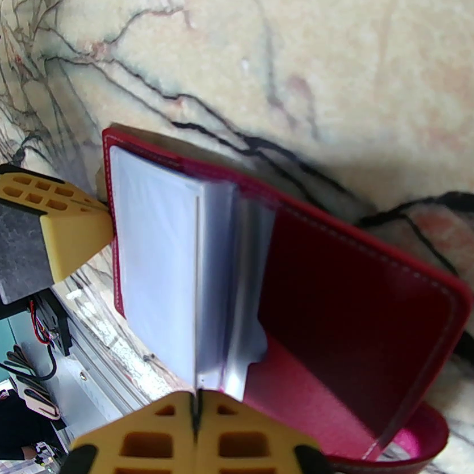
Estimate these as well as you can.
Measured horizontally, which side edge of the photo is a longer distance from the dark red card holder @ column 353, row 292: right or left?
Answer: left
Suppose the planner flips the frame vertically. Which side, right or left, holds the dark red card holder @ column 353, row 292?
Answer: right
Could the gripper sweep through the whole right half of the photo and hit the pale grey-blue card @ column 154, row 258?
Answer: no
